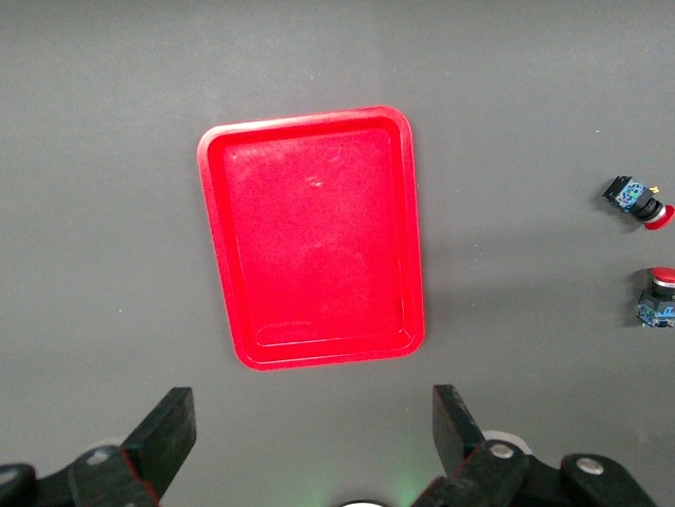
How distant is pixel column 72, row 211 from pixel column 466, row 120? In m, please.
0.537 m
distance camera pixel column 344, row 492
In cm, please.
66.9 cm
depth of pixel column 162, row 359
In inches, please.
23.9 in
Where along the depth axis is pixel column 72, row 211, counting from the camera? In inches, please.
21.6 in
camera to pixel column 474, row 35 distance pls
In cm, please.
49.4 cm
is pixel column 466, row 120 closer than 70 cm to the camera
Yes
